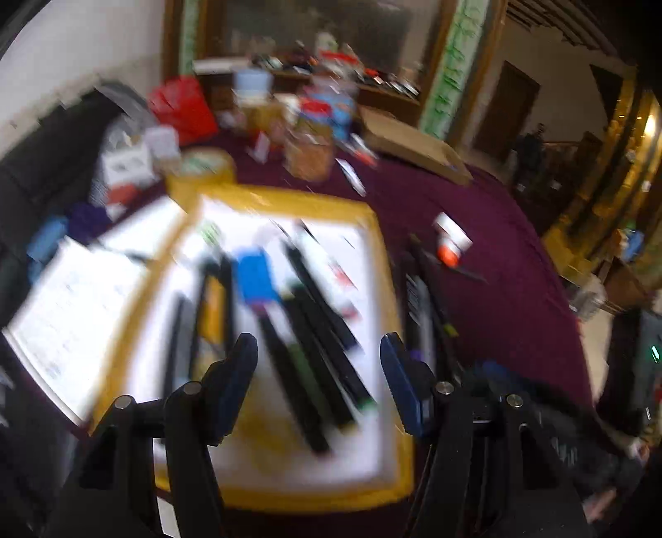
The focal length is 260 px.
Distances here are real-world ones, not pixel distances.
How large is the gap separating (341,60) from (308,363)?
0.536 metres

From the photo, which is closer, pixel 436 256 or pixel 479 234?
pixel 436 256

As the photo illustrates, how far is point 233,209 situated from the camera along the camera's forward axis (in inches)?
12.36

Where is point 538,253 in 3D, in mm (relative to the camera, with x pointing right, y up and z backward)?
(534, 46, -448)

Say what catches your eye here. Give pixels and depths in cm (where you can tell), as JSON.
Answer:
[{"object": "yellow-edged white tray", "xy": [385, 290], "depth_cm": 24.1}, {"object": "yellow tape roll", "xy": [199, 174], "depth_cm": 30.9}, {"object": "blue block", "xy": [257, 277], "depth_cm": 24.3}, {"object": "open notebook", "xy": [75, 290]}]

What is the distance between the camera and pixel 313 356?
199mm

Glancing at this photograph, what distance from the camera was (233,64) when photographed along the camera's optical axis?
908 mm

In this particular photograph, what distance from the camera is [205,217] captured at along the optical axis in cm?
29.9

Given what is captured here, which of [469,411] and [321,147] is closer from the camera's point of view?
[469,411]

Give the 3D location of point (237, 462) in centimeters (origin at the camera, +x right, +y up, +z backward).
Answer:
(-6.0, -14.0, -14.3)

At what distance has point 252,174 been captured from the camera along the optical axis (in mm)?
406

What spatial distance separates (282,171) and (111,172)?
2.074 feet

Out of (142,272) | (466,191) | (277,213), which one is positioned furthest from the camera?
(466,191)

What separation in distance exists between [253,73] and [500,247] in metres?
0.584

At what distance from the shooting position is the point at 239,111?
1.315 ft

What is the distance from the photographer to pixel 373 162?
0.519 metres

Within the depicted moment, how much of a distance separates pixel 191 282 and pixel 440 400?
0.801 ft

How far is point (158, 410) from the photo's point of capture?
2.53 inches
